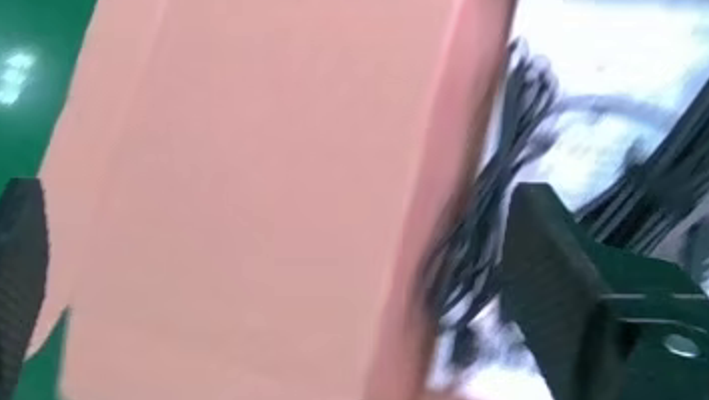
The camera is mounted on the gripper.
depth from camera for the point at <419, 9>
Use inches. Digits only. 16.6
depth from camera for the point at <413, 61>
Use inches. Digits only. 16.4
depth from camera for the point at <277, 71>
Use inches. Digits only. 17.6
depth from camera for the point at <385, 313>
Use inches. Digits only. 15.2
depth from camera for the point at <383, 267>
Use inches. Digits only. 15.4
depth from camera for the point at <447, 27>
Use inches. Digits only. 16.0
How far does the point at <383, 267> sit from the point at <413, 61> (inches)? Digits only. 3.9
